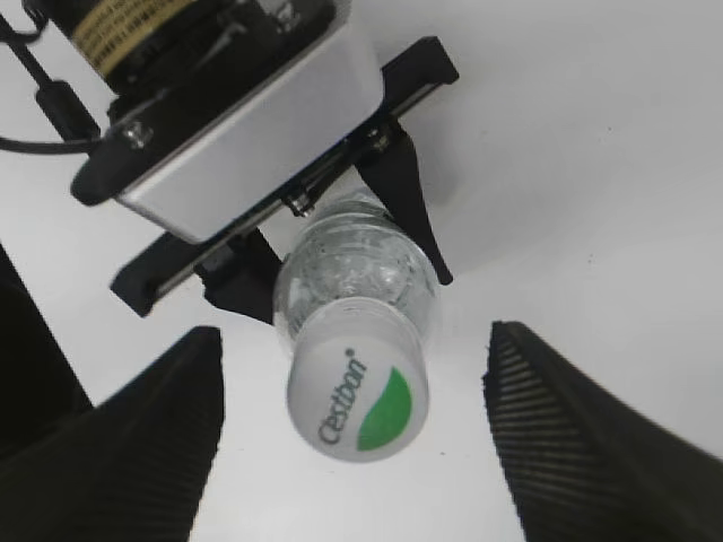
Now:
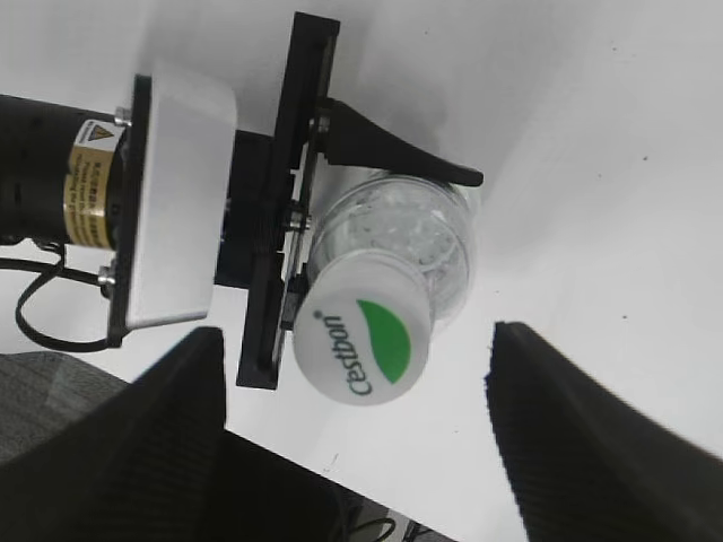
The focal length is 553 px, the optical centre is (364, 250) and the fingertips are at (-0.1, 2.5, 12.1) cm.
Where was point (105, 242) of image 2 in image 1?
[107, 67]
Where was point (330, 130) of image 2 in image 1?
[383, 154]
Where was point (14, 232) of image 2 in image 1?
out of view
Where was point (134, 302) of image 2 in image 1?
[148, 186]
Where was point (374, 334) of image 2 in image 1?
[382, 400]
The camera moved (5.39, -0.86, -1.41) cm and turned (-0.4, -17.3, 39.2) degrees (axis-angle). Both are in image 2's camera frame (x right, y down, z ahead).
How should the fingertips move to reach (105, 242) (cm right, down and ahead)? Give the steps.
Same point in image 1: (107, 67)
Lens distortion: small
With the camera's turn undone = (107, 67) rotated by (0.4, 17.3, -39.2) degrees = (228, 214)
Shift in x = 228 - 105 = 123 px
Pixels from centre = 228 - 364 = -136 px
Depth = (focal length * move right - pixels from centre * move ahead) / shift = (553 * 5.39 - (-136) * (-1.41)) / 123 = (2980.67 - 191.76) / 123 = 2788.91 / 123 = 22.7 cm
Right of the camera = (x - centre x) * depth / focal length = (105 - 364) * 22.7 / 553 = -10.6 cm
Down from the camera = (y - centre y) * depth / focal length = (242 - 250) * 22.7 / 553 = -0.3 cm
From the fingertips = (right, down, depth) - fingertips = (-10.6, -0.3, 22.7) - (-0.1, 2.5, 12.1) = (-10.5, -2.8, 10.6) cm
Is that point where the fingertips would close? no
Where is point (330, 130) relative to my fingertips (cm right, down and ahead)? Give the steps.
Same point in image 1: (383, 154)
Lens distortion: small
With the camera's turn undone = (383, 154) rotated by (0.4, 17.3, -39.2) degrees = (473, 100)
Shift in x = 473 - 330 = 143 px
Pixels from centre = 473 - 364 = 109 px
Depth = (focal length * move right - pixels from centre * move ahead) / shift = (553 * 5.39 - 109 * (-1.41)) / 143 = (2980.67 - (-153.69)) / 143 = 3134.36 / 143 = 21.9 cm
Right of the camera = (x - centre x) * depth / focal length = (330 - 364) * 21.9 / 553 = -1.3 cm
Down from the camera = (y - centre y) * depth / focal length = (130 - 250) * 21.9 / 553 = -4.8 cm
From the fingertips = (right, down, depth) - fingertips = (-1.3, -4.8, 21.9) - (-0.1, 2.5, 12.1) = (-1.2, -7.3, 9.8) cm
Is that point where the fingertips would close? no
